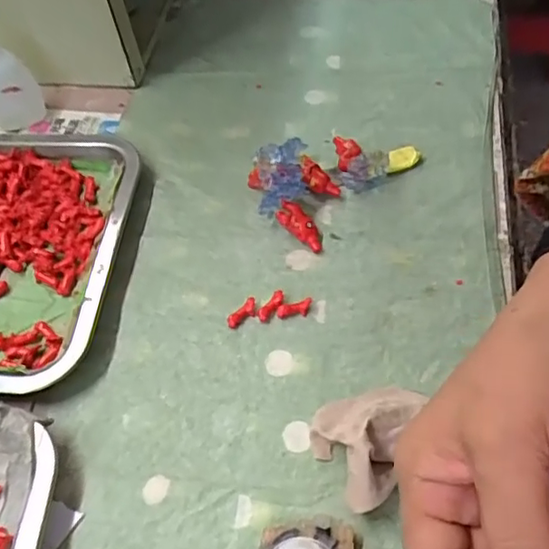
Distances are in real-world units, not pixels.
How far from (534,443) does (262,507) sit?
16.4cm

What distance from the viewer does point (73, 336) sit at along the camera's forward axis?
351 millimetres

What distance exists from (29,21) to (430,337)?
39.7 cm

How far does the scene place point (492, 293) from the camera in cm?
36.7

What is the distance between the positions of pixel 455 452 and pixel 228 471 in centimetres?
14.2

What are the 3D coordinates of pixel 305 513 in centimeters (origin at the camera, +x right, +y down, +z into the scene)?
(1.6, 12.6, 30.3)

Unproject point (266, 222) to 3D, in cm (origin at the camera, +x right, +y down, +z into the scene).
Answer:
(-0.6, -3.7, 41.1)

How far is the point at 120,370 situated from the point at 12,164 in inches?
7.67

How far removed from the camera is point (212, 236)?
0.408 m

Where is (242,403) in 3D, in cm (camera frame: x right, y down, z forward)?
(-1.9, 7.6, 33.9)

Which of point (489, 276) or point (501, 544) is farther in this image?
point (489, 276)

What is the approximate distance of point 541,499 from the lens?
18.6cm

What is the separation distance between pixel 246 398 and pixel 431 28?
344 millimetres

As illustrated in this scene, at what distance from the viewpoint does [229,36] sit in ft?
1.675

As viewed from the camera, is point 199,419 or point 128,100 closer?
point 199,419

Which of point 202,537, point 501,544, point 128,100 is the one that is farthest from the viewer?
point 128,100

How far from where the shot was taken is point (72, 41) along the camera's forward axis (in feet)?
1.551

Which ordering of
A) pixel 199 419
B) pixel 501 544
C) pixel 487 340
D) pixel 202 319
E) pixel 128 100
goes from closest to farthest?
pixel 501 544 < pixel 487 340 < pixel 199 419 < pixel 202 319 < pixel 128 100

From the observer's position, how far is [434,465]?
222mm

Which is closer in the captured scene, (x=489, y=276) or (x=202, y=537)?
(x=202, y=537)

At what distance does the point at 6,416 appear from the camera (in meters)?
0.320

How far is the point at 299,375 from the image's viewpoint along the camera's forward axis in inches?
13.61

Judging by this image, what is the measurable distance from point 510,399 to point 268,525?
16.1 centimetres
